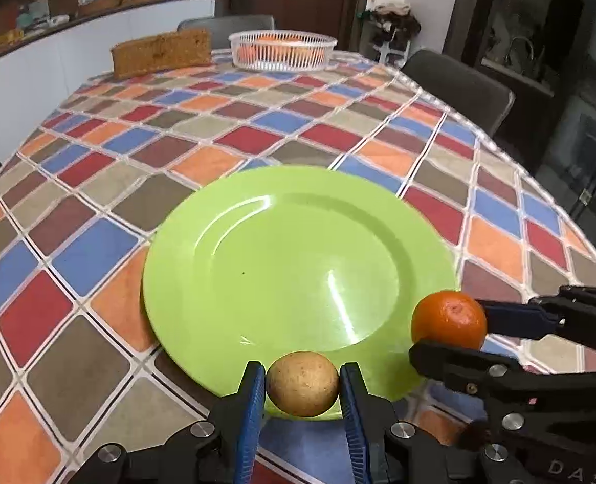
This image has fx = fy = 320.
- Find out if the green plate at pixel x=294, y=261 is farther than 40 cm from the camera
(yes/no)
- No
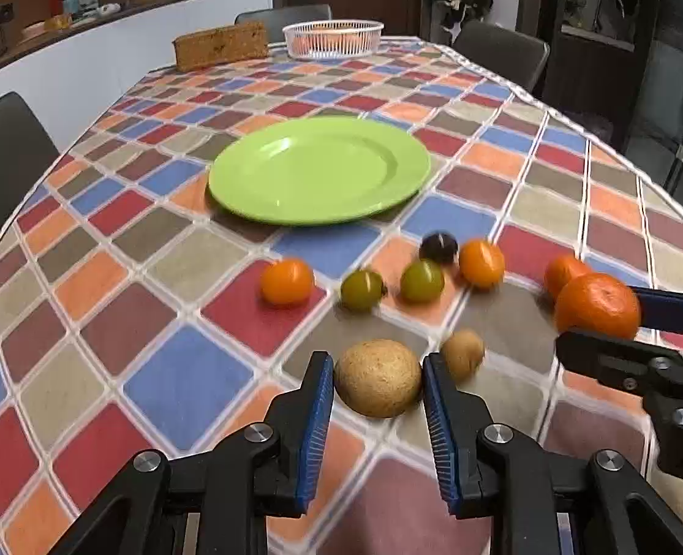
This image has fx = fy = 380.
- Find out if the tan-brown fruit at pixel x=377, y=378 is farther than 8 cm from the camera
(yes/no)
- Yes
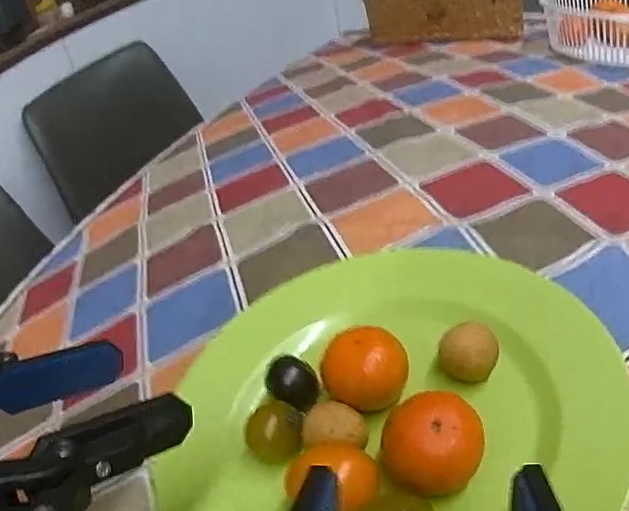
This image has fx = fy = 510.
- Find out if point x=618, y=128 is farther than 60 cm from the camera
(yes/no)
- No
